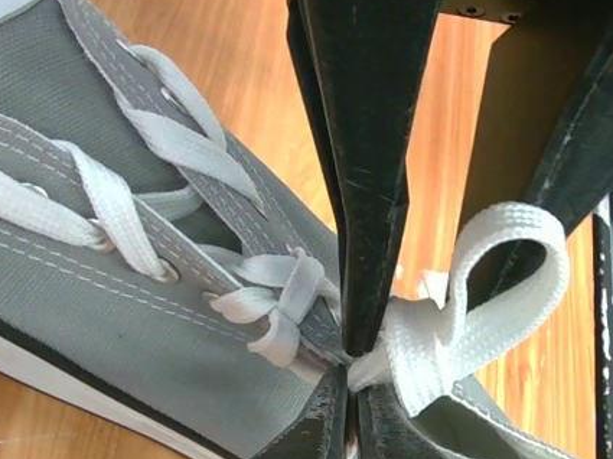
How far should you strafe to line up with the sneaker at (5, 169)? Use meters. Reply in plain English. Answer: To line the gripper up with the sneaker at (5, 169), it needs to move 0.076 meters left.
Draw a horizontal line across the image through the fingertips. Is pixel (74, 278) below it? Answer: No.
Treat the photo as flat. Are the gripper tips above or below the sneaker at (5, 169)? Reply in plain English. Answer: In the photo, the gripper tips are below the sneaker at (5, 169).
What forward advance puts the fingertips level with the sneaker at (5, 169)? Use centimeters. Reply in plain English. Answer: Counting only the direction the gripper points, the sneaker at (5, 169) is ahead of the jaw tips by 2.8 centimeters.
